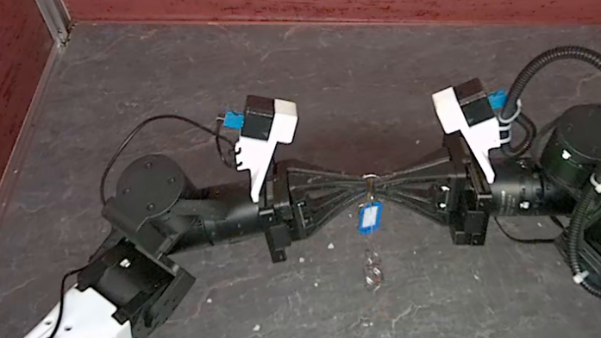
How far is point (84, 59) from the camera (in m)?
1.189
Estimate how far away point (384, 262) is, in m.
0.931
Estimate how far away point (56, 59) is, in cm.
124.0
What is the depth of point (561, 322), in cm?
88.0
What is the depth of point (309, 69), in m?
1.175
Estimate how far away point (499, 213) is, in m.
0.595
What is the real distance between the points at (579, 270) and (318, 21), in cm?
81.7
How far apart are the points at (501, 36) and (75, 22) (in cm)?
85.0
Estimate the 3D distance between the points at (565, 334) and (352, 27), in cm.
66.1
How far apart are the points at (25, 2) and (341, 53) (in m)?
0.599
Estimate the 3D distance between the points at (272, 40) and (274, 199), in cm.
69.1
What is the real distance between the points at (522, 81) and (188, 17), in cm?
87.8
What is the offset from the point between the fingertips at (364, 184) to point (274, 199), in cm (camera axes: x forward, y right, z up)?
-5.1, -8.3, -0.5
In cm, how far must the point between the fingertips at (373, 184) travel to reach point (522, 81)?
17.9
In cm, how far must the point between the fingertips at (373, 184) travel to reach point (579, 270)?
19.9
